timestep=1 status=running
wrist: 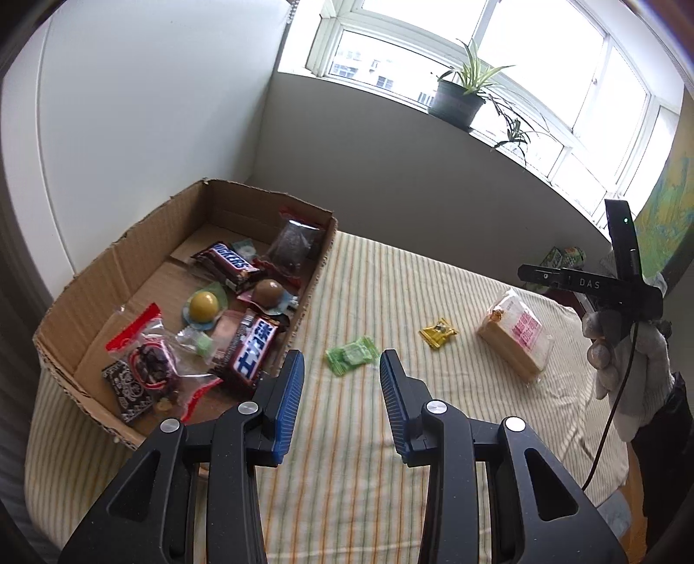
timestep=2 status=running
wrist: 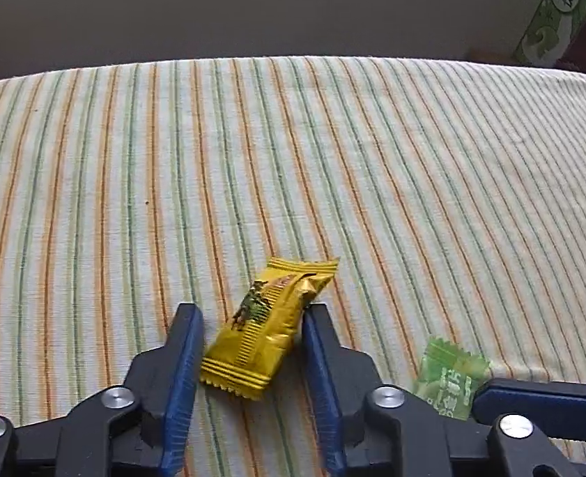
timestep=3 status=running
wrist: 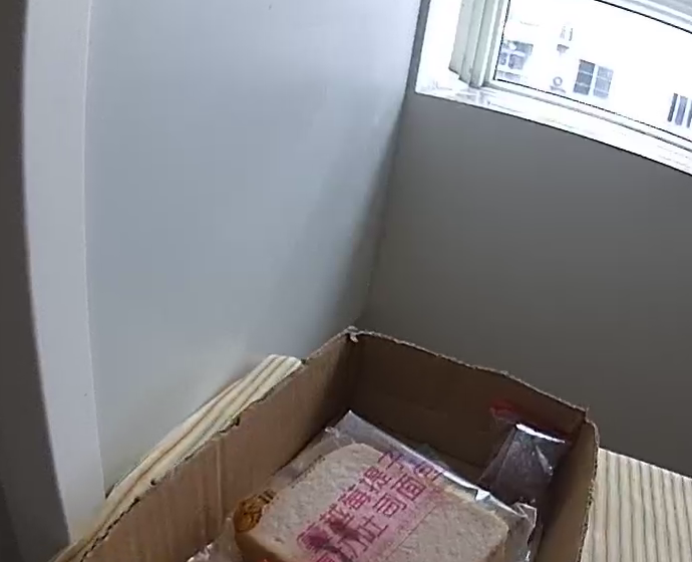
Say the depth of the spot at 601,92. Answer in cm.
139.4cm
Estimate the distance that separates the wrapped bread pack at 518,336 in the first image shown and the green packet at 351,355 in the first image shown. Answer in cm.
21.0cm
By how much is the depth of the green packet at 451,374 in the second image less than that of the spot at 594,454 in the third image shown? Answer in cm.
17.9cm
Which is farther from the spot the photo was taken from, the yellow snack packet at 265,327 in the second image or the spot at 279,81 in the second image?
the spot at 279,81 in the second image
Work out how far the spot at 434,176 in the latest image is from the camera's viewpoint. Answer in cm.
79.6cm
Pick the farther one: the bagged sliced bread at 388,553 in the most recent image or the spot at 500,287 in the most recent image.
the spot at 500,287 in the most recent image
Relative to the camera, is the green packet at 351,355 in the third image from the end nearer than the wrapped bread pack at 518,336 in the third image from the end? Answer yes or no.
yes
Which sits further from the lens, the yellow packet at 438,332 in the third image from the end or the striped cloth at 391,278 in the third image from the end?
the striped cloth
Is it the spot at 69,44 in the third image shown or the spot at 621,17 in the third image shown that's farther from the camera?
the spot at 621,17 in the third image shown
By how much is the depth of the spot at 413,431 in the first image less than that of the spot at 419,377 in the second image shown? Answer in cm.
5.6cm
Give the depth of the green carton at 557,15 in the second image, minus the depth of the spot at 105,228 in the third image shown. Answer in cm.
40.0cm
